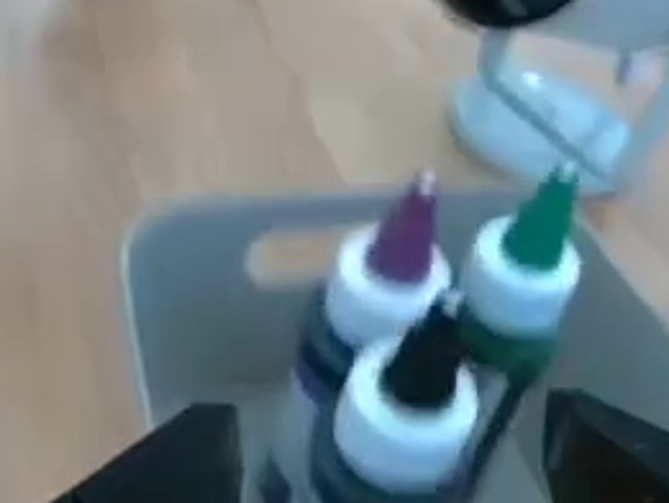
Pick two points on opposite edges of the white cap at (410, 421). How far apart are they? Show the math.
Real size ≈ 2.7 cm
Opposite edges: (344, 391), (465, 447)
Size in the image = √((465 - 344)² + (447 - 391)²) = 133 px
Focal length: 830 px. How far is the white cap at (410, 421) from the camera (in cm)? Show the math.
Depth = focal length × real size / size in the image = 830 × 2.7 / 133 = 16.8 cm
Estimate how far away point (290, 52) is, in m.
0.467
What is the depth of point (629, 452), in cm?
8.5
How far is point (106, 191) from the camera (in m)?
0.350
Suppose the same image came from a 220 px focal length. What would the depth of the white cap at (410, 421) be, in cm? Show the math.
Depth = focal length × real size / size in the image = 220 × 2.7 / 133 = 4.5 cm
